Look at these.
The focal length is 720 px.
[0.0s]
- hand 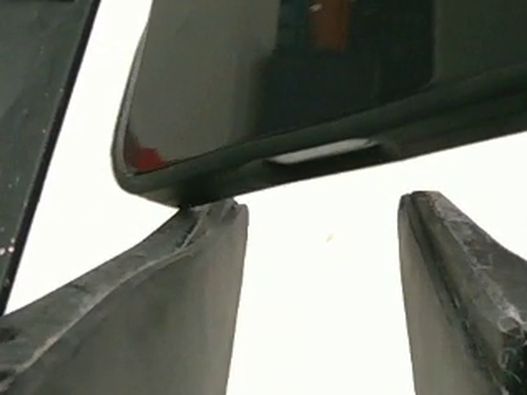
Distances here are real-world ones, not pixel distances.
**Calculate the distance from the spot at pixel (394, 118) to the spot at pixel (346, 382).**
about 26.7cm

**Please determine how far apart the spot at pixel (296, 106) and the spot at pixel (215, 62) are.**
about 2.4cm

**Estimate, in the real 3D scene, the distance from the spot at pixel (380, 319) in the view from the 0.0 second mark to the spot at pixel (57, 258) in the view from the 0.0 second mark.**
about 16.3cm

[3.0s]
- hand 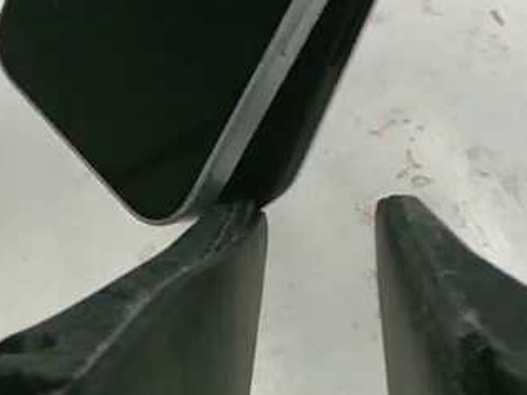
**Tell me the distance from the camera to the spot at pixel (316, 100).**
about 12.9cm

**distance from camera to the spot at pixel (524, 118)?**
about 37.4cm

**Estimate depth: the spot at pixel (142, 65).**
about 13.7cm

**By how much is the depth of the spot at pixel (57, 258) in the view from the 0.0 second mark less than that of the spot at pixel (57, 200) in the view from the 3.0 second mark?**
6.2cm

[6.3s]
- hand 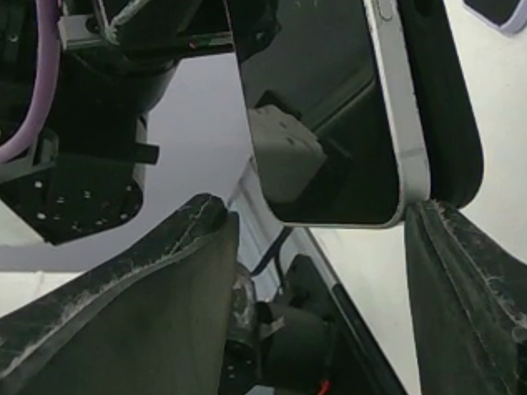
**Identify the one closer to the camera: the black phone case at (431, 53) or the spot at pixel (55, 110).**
the black phone case at (431, 53)

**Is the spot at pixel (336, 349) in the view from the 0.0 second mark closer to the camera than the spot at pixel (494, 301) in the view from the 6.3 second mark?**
no

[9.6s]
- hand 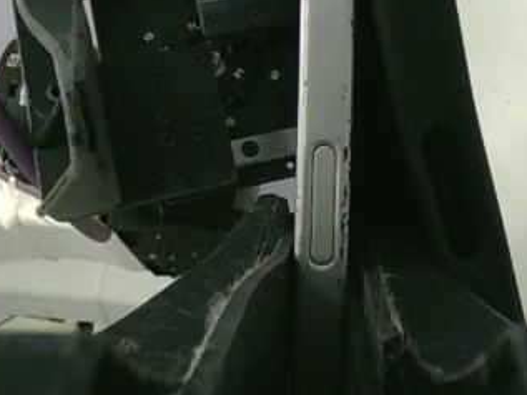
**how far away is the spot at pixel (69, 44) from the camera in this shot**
about 20.0cm

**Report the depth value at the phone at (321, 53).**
about 10.2cm

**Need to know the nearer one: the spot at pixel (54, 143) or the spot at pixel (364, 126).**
the spot at pixel (364, 126)

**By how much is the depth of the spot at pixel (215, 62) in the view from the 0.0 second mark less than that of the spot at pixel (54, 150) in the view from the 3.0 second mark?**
33.3cm

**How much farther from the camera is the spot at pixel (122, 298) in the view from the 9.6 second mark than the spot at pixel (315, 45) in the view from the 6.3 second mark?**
32.7cm

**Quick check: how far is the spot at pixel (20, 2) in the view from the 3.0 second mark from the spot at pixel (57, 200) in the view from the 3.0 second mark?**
about 29.5cm

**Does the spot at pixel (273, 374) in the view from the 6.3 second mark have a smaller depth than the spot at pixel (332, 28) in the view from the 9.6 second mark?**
no

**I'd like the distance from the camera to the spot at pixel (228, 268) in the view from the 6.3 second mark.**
about 14.7cm

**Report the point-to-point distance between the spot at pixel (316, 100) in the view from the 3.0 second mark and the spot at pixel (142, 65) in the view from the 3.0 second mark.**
about 3.4cm

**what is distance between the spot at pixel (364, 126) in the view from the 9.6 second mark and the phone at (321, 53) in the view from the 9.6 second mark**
about 1.5cm

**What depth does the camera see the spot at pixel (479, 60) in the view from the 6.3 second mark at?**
about 51.8cm

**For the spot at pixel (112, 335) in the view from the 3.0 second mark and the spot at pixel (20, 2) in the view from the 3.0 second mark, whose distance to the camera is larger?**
the spot at pixel (20, 2) in the view from the 3.0 second mark

